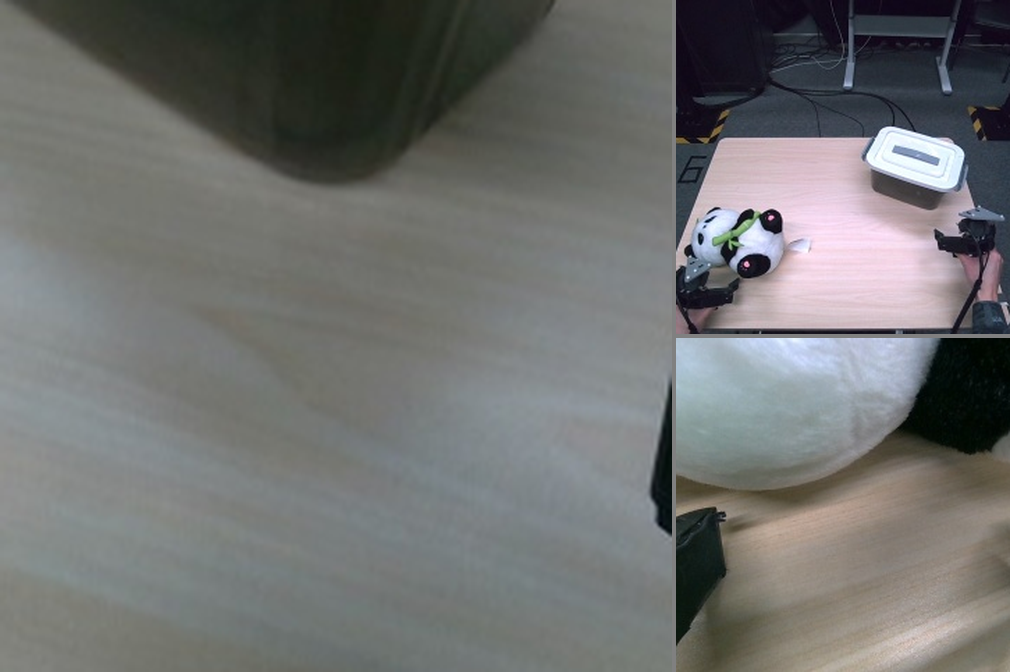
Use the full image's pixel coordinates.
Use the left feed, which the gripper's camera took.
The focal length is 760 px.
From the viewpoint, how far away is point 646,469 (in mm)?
174

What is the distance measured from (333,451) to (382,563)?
2.5cm

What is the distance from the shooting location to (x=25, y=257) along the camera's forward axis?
18.2 cm

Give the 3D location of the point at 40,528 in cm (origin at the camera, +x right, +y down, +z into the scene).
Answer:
(-6.2, 4.0, 15.1)

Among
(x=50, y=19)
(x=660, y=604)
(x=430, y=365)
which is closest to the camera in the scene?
(x=660, y=604)

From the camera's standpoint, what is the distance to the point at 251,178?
0.20 metres

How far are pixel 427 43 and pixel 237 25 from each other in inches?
1.65

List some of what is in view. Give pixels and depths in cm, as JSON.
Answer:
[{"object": "box", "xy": [278, 25], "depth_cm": 15.5}]

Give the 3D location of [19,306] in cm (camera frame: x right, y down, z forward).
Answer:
(-7.7, -0.7, 17.5)

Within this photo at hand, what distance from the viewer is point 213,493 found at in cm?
15.9

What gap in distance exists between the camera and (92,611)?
0.14m

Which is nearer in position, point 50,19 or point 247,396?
point 247,396

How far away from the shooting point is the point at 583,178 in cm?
21.5

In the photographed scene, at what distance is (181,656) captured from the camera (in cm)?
14.3

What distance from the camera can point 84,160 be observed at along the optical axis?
7.80 inches

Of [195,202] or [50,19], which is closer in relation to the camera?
[195,202]

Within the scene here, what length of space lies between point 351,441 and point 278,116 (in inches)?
3.12

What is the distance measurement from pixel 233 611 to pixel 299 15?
0.393ft
